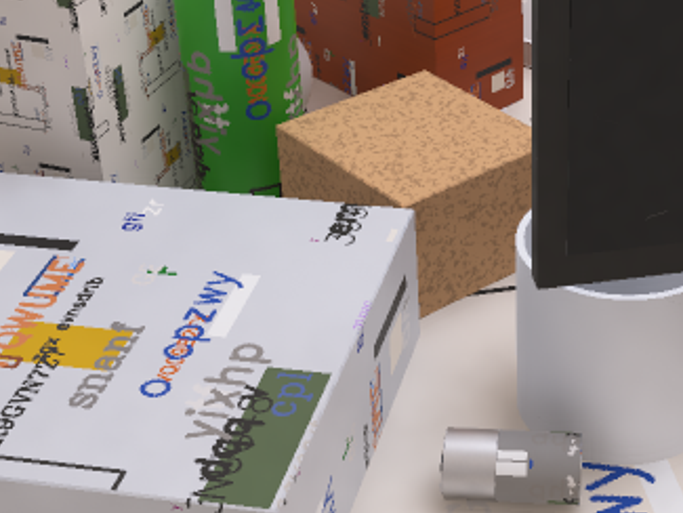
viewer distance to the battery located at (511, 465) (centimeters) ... 56
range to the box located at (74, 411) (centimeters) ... 54
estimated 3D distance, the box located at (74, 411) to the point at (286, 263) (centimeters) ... 11
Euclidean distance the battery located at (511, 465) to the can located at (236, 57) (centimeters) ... 23
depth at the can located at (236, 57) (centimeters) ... 69
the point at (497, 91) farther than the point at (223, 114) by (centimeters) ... 12
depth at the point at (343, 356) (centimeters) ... 55
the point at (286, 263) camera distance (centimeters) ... 60
